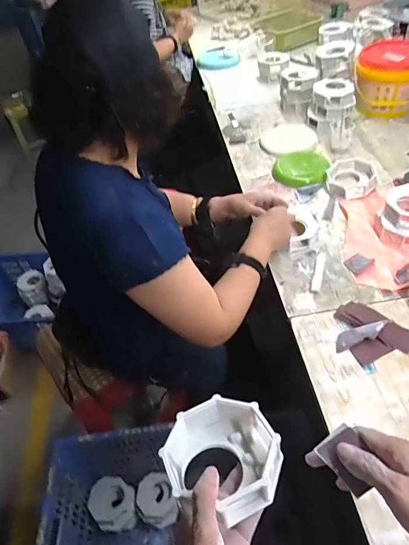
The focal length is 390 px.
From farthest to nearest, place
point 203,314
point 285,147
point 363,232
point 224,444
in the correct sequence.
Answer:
point 285,147
point 363,232
point 203,314
point 224,444

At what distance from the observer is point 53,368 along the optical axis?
1026mm

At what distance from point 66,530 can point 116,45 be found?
3.494 ft

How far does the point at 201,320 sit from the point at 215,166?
187.8cm

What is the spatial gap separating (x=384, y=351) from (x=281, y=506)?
65.9 cm

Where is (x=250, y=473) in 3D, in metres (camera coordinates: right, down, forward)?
(0.047, 0.205, 0.400)

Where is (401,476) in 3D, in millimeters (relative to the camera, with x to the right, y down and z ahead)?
(150, 155, 298)

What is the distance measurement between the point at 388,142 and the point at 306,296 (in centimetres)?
59.7

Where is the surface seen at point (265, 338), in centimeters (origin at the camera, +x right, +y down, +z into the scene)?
(16.5, 17.7, 105.4)

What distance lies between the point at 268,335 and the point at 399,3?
4.375ft

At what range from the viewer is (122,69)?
0.542m

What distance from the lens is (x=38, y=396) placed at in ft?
4.982

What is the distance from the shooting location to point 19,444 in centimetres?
145.6

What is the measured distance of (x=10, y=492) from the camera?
1.347 m

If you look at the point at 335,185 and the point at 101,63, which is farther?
the point at 335,185

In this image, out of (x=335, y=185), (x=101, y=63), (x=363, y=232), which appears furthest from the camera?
(x=335, y=185)

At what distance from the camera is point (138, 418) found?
1.037 meters

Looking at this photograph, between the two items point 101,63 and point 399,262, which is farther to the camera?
point 399,262

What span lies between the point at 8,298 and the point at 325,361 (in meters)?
1.477

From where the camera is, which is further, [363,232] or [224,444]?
[363,232]

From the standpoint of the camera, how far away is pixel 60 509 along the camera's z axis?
94.9 cm

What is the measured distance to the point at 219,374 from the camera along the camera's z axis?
1.023 m

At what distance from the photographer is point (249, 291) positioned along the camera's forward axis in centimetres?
71.6
